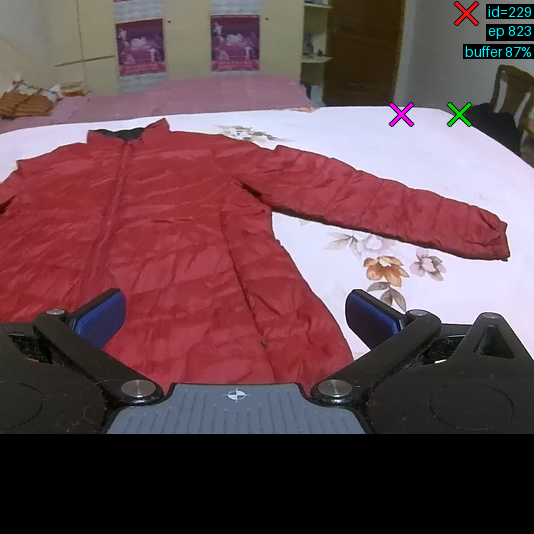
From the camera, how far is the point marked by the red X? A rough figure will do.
2.0 meters
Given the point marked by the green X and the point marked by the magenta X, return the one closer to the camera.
the point marked by the magenta X
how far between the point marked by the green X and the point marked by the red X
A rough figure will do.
0.9 meters
